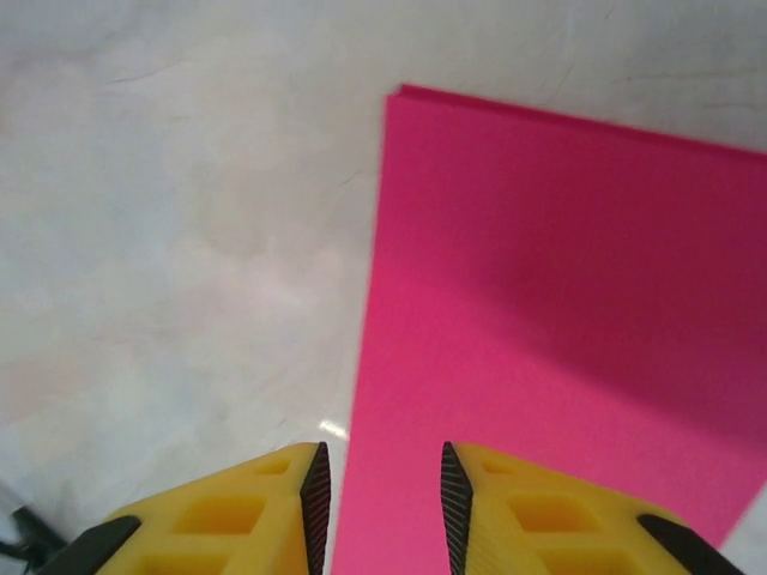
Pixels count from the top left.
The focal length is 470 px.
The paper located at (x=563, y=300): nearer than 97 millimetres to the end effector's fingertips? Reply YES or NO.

YES

